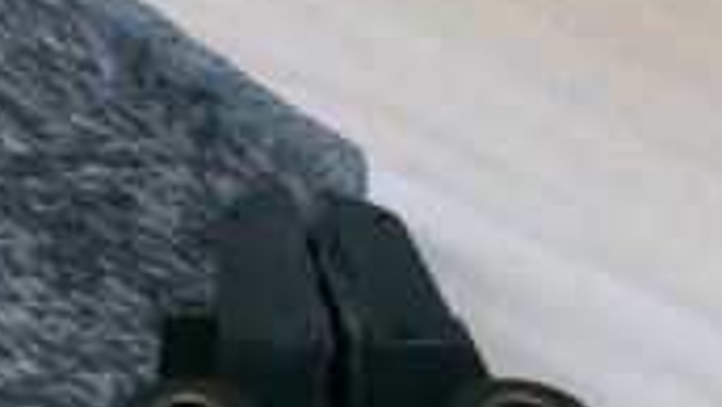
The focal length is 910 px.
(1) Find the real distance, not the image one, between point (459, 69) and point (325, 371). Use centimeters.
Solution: around 12.4 centimeters
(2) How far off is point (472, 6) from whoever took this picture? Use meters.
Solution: around 0.202 meters
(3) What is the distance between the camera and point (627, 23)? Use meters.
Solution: around 0.202 meters
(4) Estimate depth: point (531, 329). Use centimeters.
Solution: around 16.8 centimeters
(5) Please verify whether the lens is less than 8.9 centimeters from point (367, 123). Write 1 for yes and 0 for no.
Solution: 0
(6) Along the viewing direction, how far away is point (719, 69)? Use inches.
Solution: around 7.8 inches
